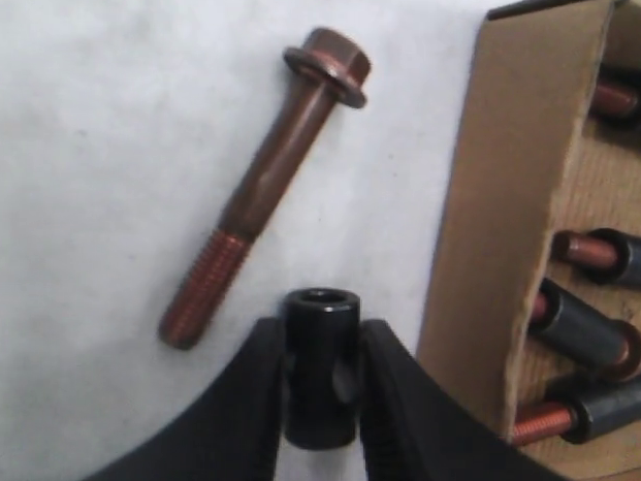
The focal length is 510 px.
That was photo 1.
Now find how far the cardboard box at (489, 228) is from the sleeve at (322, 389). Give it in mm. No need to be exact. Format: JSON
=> {"answer_mm": 54}
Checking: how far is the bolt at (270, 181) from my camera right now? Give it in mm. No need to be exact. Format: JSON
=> {"answer_mm": 105}
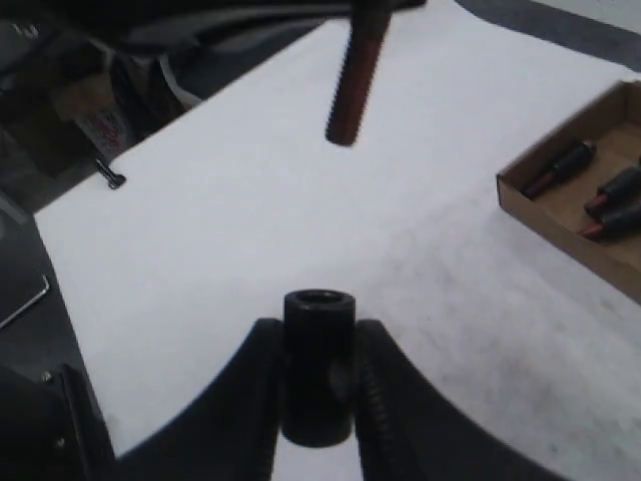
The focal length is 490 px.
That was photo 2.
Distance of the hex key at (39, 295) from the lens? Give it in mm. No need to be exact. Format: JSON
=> {"answer_mm": 559}
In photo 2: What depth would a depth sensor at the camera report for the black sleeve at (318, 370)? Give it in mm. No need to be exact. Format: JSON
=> {"answer_mm": 107}
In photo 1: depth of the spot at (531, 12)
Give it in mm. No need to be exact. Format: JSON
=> {"answer_mm": 117}
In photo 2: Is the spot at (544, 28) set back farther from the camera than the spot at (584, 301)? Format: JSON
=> {"answer": true}
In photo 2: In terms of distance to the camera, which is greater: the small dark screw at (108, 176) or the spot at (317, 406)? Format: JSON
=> {"answer": "small dark screw at (108, 176)"}
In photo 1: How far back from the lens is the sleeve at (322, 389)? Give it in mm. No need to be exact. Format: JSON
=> {"answer_mm": 109}
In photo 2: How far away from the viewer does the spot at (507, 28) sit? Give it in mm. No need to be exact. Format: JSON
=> {"answer_mm": 595}
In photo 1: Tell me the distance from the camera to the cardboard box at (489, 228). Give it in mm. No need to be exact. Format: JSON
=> {"answer_mm": 121}
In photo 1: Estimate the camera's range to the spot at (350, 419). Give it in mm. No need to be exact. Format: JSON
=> {"answer_mm": 112}
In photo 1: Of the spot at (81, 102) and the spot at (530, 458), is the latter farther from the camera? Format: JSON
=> {"answer": false}
